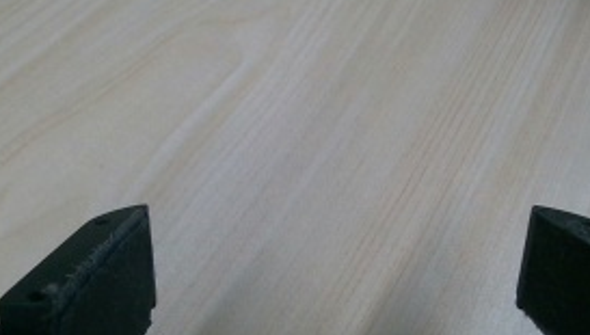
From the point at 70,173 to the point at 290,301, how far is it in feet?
0.253

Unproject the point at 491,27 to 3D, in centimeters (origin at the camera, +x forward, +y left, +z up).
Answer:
(18.9, -7.8, 5.5)

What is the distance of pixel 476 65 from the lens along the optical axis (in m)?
0.176

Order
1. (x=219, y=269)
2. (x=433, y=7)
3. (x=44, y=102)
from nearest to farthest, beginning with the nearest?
1. (x=219, y=269)
2. (x=44, y=102)
3. (x=433, y=7)

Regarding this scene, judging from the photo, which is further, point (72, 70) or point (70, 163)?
point (72, 70)

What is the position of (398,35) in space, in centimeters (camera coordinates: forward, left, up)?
(18.3, -4.0, 5.0)

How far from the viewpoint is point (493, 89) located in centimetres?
17.1

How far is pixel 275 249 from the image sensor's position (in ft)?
0.435

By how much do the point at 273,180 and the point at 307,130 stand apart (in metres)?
0.022

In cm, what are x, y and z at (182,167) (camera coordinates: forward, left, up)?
(14.5, 3.5, 0.0)

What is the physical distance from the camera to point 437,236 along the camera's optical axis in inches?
5.42

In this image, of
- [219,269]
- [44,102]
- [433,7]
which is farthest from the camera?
[433,7]

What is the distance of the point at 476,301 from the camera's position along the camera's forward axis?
0.418 ft

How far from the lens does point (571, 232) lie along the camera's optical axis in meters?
0.081

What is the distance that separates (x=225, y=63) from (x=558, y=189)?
119mm

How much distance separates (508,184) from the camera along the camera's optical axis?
14.9 cm

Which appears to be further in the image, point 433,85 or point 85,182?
point 433,85

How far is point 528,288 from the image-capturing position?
0.091 metres

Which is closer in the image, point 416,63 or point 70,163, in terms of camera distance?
point 70,163

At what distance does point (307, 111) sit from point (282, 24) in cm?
4.2

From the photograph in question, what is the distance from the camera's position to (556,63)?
0.180 metres

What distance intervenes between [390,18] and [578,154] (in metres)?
0.085
